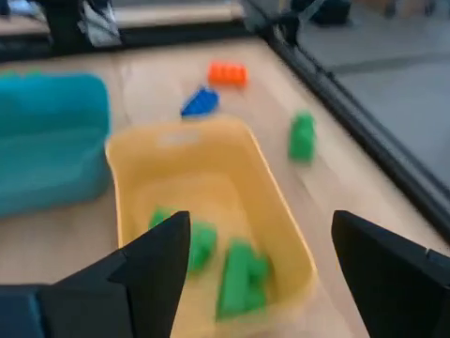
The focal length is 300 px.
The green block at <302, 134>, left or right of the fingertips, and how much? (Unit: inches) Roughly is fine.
right by 3
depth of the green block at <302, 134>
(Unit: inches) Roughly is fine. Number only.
15
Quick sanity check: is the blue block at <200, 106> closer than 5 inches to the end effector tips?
no
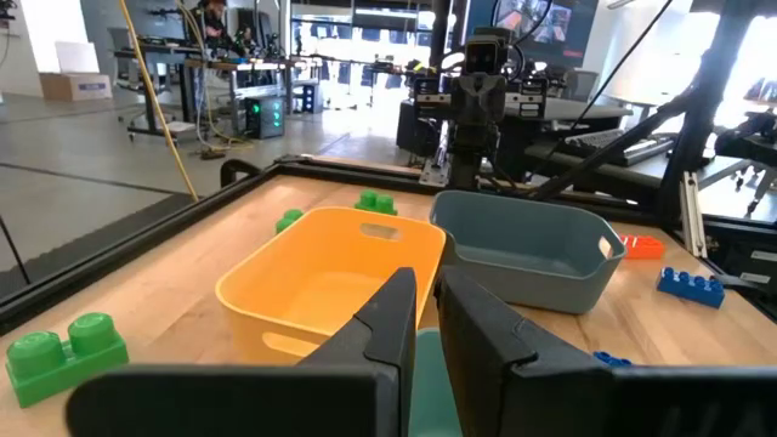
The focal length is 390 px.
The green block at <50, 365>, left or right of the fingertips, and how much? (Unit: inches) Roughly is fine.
left by 10
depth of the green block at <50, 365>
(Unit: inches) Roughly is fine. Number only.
11
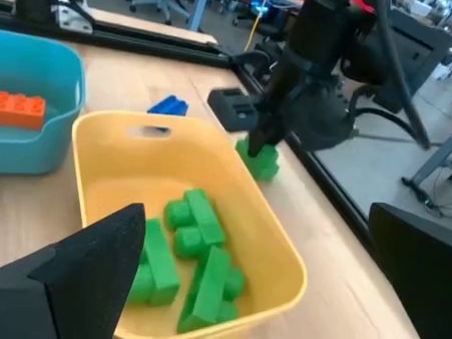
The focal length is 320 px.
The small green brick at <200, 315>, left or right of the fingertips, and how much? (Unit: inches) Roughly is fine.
left by 1
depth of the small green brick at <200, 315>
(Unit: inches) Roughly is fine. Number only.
9
